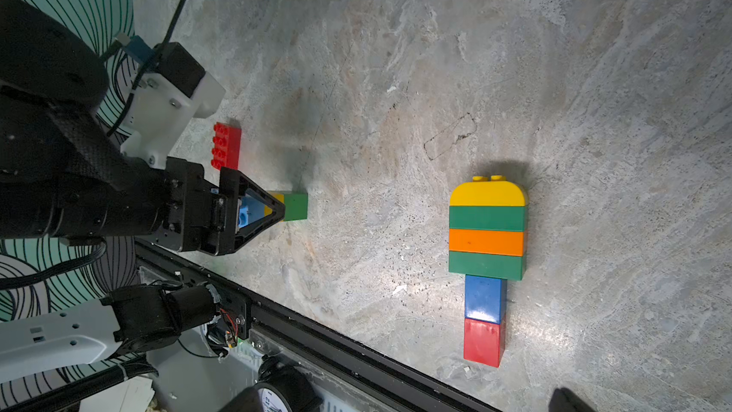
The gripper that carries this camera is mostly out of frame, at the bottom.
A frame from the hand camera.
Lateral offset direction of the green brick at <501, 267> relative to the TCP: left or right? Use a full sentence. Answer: To line up with the green brick at <501, 267>, the gripper must shift right.
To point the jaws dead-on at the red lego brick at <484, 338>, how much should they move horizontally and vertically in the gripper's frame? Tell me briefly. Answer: Go 73 mm to the right and 101 mm down.
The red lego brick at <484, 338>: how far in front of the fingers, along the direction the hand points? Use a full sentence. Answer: The approach-axis offset between the TCP and the red lego brick at <484, 338> is 135 mm.
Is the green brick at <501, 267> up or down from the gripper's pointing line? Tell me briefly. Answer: It's down.
